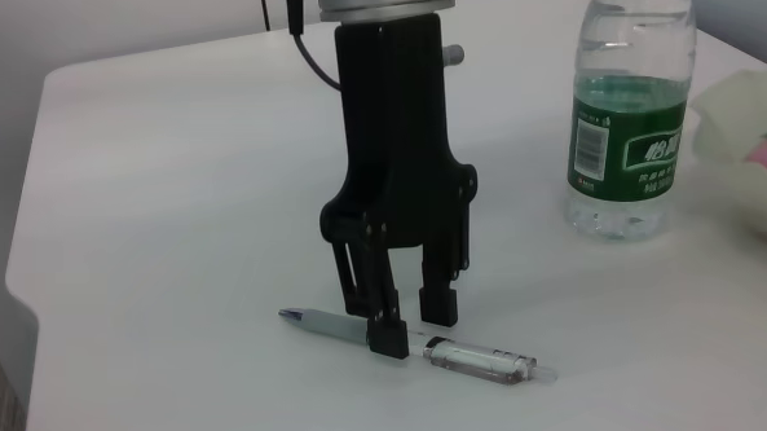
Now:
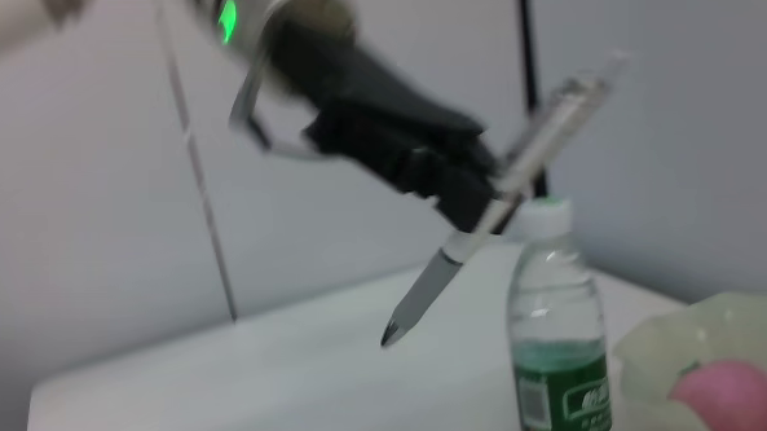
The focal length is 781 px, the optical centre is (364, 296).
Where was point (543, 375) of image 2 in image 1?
[608, 118]
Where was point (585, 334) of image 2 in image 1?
[668, 74]
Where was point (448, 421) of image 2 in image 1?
[487, 165]
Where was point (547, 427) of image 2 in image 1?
[599, 178]
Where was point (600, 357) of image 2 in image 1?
[679, 105]
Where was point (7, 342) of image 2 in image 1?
[19, 24]
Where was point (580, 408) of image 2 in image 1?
[641, 160]
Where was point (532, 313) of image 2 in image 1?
[609, 44]
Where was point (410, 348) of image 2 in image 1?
[457, 83]
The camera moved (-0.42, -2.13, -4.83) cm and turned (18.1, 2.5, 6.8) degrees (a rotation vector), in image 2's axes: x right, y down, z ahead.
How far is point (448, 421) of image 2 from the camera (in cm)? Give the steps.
Same point in image 1: (487, 165)
Lens distortion: small
Without the rotation = (487, 165) rotated by (-18.1, -2.5, -6.8) degrees = (450, 402)
Disparity in y = 402 - 421 = -19 px
Pixels from centre = 402 - 296 = 106 px
Depth = (focal length * move down - pixels from centre * move ahead) / disparity = (781 * (-2.13) - 106 * (-4.83)) / (-19) = (-1663.53 - (-511.98)) / (-19) = -1151.55 / (-19) = 60.6 cm
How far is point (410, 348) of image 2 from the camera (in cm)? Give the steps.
Same point in image 1: (457, 83)
Lens distortion: small
Without the rotation = (457, 83) rotated by (-18.1, -2.5, -6.8) degrees = (409, 328)
Disparity in y = 328 - 348 = -20 px
Pixels from centre = 328 - 296 = 32 px
Depth = (focal length * move down - pixels from centre * move ahead) / disparity = (781 * (-2.13) - 32 * (-4.83)) / (-20) = (-1663.53 - (-154.56)) / (-20) = -1508.97 / (-20) = 75.4 cm
